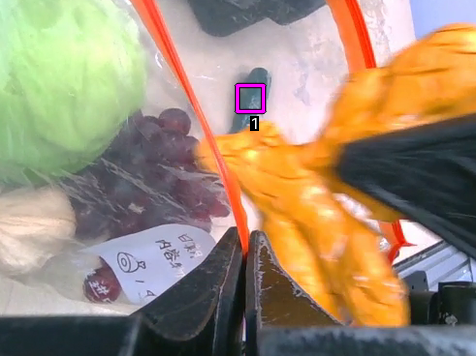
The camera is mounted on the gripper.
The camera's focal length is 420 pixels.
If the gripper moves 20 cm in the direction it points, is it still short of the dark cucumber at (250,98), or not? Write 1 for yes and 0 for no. 1
